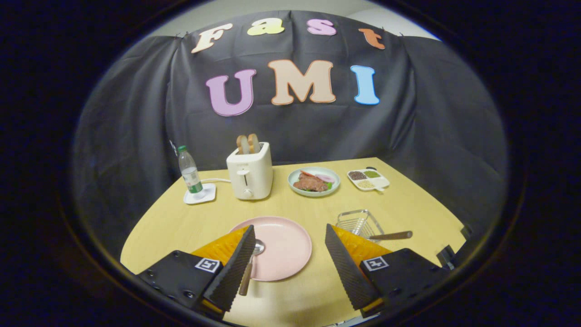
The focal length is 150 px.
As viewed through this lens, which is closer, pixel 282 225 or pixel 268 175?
pixel 282 225

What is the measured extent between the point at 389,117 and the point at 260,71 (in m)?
0.82

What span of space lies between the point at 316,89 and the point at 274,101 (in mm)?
238

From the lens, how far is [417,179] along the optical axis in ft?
2.55

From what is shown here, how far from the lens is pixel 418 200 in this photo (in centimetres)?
39.6

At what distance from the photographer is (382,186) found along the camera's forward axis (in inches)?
19.66

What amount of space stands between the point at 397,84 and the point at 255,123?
38.50 inches

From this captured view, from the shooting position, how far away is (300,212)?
43.2 centimetres

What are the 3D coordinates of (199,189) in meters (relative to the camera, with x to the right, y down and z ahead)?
(-0.356, 0.084, 0.476)

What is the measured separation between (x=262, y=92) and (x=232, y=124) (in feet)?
0.84

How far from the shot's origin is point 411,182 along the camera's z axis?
1.721ft

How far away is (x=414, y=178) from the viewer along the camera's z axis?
2.658ft

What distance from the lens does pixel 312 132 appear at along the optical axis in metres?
0.80

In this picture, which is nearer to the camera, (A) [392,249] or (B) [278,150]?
(A) [392,249]

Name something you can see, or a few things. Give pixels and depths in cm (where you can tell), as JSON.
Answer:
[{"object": "spoon", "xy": [252, 263], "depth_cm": 25.3}, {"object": "pink plate", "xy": [283, 247], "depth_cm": 30.0}, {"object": "wire cutlery holder", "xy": [358, 222]}, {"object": "wooden-handled utensil", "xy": [390, 235]}]

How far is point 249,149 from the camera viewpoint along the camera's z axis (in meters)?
0.49

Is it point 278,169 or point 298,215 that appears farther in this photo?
point 278,169

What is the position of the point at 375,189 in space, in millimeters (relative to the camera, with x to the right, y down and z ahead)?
(309, 84, 501)
